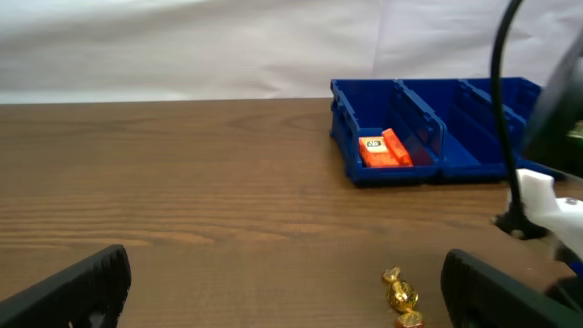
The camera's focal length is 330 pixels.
Q1. How much higher or lower than the tool line is the gold candy at (401, 296), as seen by the wrist camera in centimeters?
A1. 14.6 centimeters down.

Q2. How much approach distance remains between the fingertips and the gold candy at (401, 296) in centimeters?
A2. Approximately 11.3 centimeters.

Q3. Lateral shift needed to align the end effector with the gold candy at (401, 296) in centimeters?
A3. 9.1 centimeters right.

